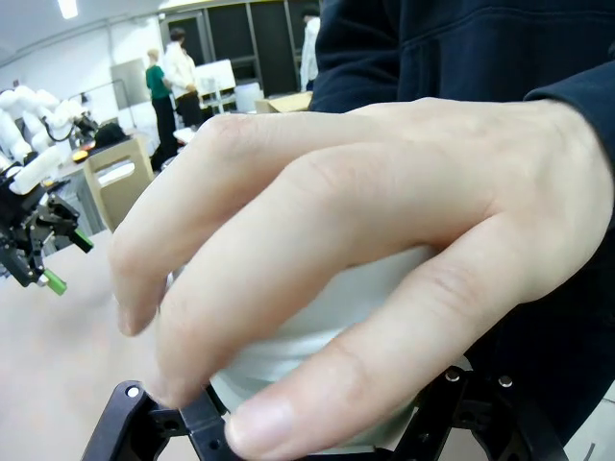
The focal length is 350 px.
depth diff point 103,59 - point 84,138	2.75 meters
